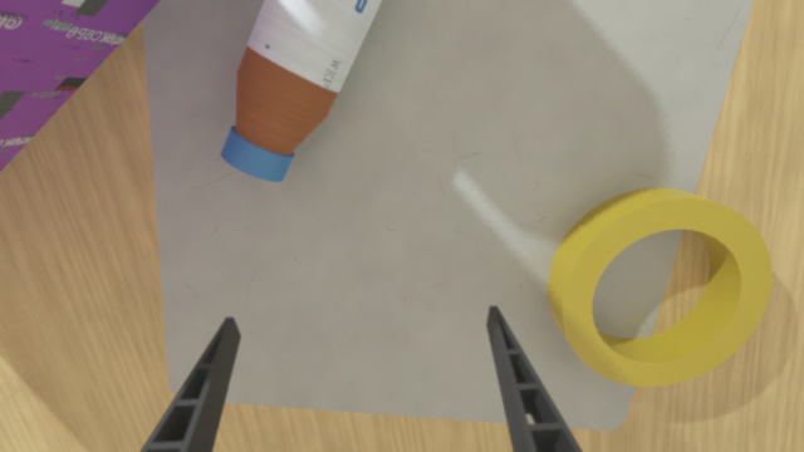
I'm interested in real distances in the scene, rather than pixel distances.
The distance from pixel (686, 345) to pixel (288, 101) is 24 centimeters.
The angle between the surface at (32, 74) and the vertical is 0°.
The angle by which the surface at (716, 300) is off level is 90°.
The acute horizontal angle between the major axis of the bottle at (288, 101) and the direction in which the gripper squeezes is 61°.
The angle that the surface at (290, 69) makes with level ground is 8°.
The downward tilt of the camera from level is 72°.
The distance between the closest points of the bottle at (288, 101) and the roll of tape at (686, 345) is 14 centimeters.
